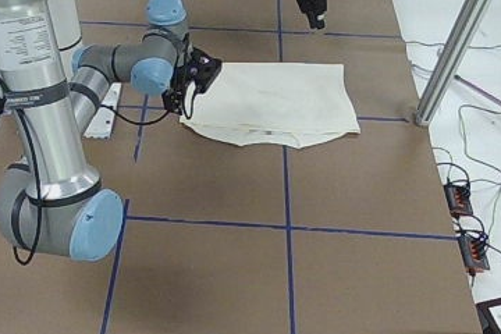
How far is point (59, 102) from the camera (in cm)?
71.5
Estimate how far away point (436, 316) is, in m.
1.104
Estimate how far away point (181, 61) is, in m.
1.115
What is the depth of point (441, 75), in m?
1.295
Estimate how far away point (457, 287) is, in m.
1.147
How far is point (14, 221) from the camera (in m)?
0.821
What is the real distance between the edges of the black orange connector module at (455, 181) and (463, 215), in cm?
9.2
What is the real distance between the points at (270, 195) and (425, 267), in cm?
39.7
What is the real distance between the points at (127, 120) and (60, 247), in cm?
73.0
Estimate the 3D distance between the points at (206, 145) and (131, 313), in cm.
53.2
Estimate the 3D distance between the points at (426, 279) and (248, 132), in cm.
59.2
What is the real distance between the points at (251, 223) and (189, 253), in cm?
17.3
